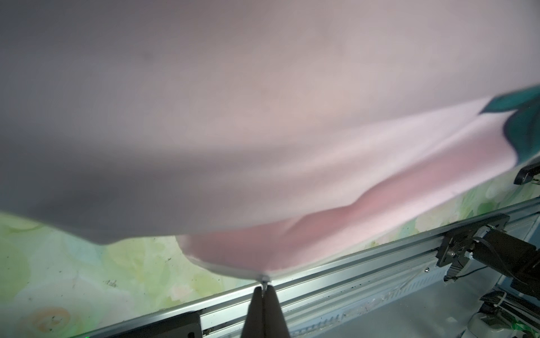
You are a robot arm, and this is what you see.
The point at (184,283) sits 0.17m from the camera.
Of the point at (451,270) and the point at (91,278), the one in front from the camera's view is the point at (91,278).
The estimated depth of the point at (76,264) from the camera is 0.13m.
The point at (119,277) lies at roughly 0.15m from the camera.
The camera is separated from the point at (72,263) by 0.13m.
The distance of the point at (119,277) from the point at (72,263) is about 0.03m.
